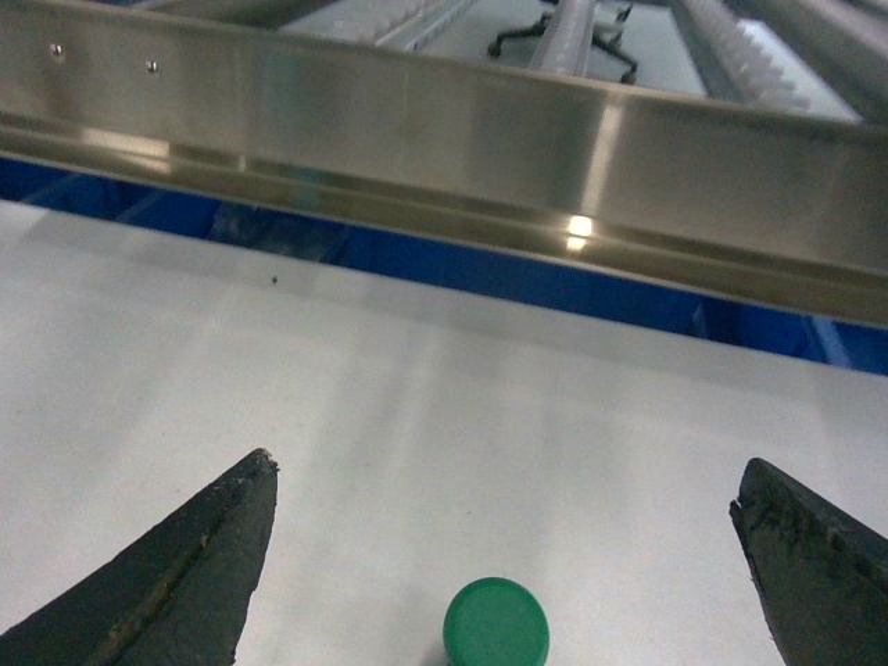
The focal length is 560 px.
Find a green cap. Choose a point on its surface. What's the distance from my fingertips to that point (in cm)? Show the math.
Where the fingertips would meet: at (503, 470), depth: about 10.1 cm
Green cap: at (496, 622), depth: about 19.1 cm
Forward = object depth - fingertip depth = 19.1 - 10.1 = 9.0 cm
Right of the fingertips: about 0.5 cm
Down from the fingertips: about 7.3 cm
Straight-line distance = sqrt(forward^2 + right^2 + down^2) = sqrt(9.0^2 + 0.5^2 + 7.3^2) = 11.6 cm
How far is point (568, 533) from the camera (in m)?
0.292
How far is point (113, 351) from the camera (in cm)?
35.0
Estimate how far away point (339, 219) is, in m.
0.313
